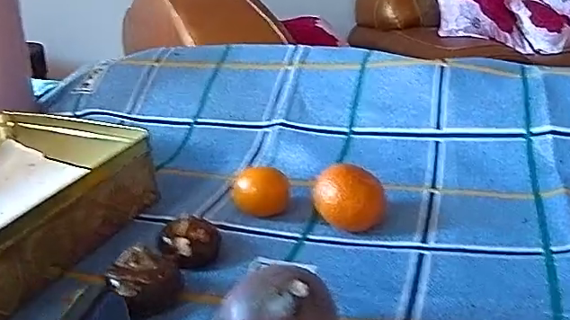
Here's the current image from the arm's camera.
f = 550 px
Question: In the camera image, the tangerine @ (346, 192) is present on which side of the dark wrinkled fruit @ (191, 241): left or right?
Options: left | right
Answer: right

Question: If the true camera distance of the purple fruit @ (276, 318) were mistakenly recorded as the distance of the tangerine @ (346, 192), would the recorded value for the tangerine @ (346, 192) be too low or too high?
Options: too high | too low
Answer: too low

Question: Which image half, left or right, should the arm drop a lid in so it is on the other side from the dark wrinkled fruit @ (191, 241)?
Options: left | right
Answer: right

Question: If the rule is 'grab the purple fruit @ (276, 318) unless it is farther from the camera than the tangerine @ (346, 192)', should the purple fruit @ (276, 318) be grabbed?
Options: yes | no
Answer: yes

